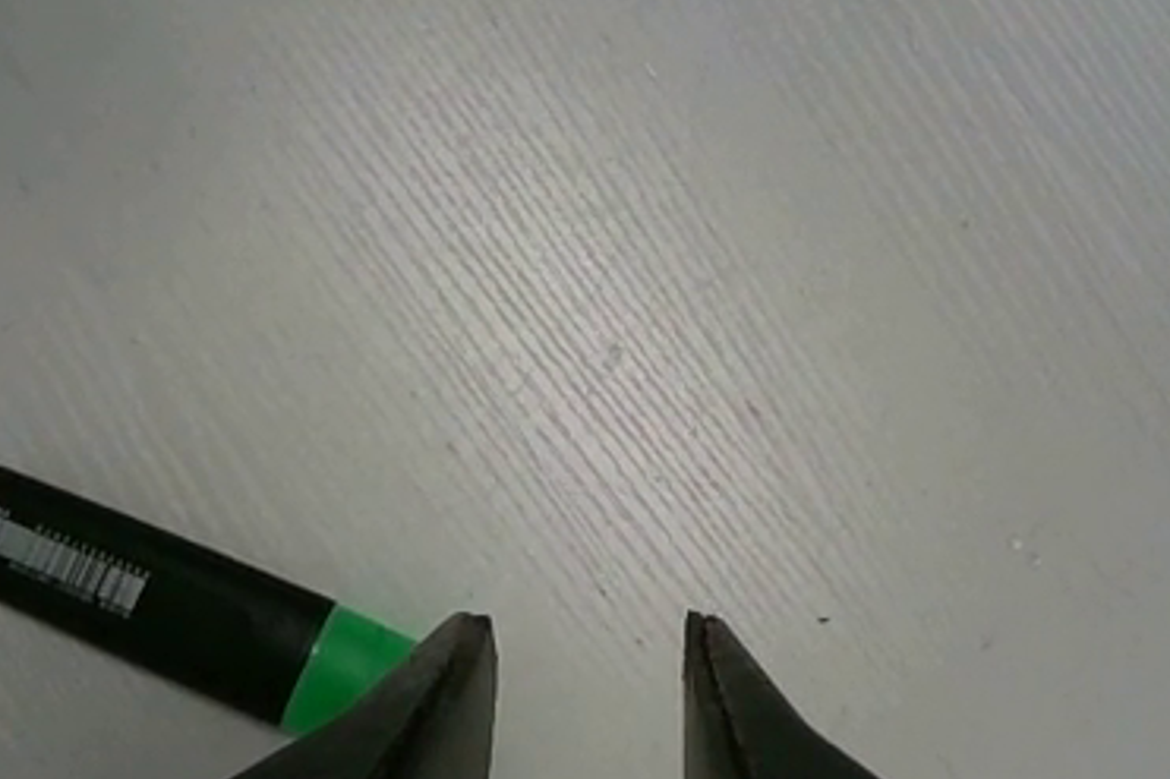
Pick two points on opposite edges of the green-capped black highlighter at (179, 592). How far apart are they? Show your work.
Actual span: about 2.5 cm
Edge pixels: (147, 666), (199, 548)
Span in pixels = sqrt((199 - 147)^2 + (666 - 548)^2) = 129 px
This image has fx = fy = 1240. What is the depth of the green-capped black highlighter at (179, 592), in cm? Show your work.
Distance = focal length * actual span / span in pixels = 1240 * 2.5 / 129 = 24.0 cm
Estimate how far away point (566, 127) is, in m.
0.272
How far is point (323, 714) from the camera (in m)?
0.245
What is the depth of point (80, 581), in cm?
23.9
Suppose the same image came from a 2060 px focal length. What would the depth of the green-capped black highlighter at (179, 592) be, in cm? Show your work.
Distance = focal length * actual span / span in pixels = 2060 * 2.5 / 129 = 39.9 cm
